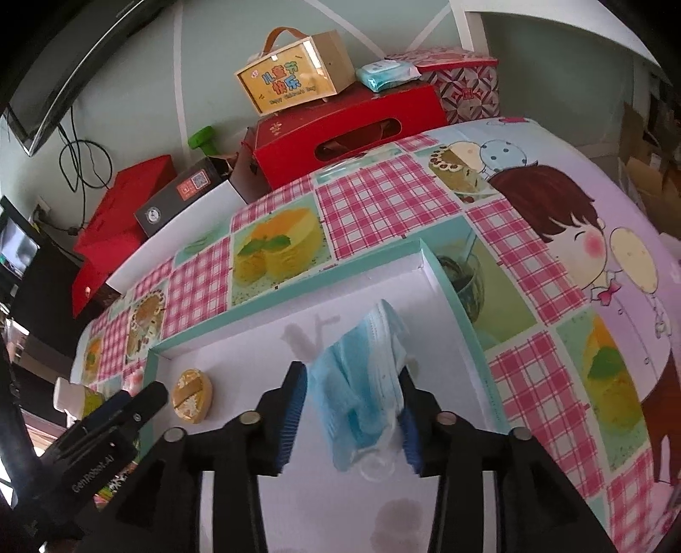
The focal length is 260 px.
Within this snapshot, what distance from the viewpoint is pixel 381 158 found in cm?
28.5

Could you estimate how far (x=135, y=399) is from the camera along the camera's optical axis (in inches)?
4.68

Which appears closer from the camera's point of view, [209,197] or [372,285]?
[372,285]

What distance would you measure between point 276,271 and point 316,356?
10.4 cm

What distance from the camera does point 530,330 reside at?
0.140m

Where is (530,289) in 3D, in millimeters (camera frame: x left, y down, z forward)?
(-133, -8, 153)

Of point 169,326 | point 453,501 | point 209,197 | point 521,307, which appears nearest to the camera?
point 453,501

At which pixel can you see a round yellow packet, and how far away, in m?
(192, 396), 0.184 m

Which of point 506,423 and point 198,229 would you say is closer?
point 506,423

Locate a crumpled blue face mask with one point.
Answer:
[362, 383]

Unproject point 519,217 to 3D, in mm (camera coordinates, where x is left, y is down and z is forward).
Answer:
(-153, -72, 184)

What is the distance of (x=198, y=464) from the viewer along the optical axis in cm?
6.2

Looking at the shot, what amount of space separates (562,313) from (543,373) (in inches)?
1.80

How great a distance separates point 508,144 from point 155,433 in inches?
19.77

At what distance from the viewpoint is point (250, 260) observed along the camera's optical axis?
0.271 metres

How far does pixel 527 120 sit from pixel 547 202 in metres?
0.212

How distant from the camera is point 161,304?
0.306m

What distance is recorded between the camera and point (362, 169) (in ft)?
0.932

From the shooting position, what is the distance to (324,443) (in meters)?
0.151
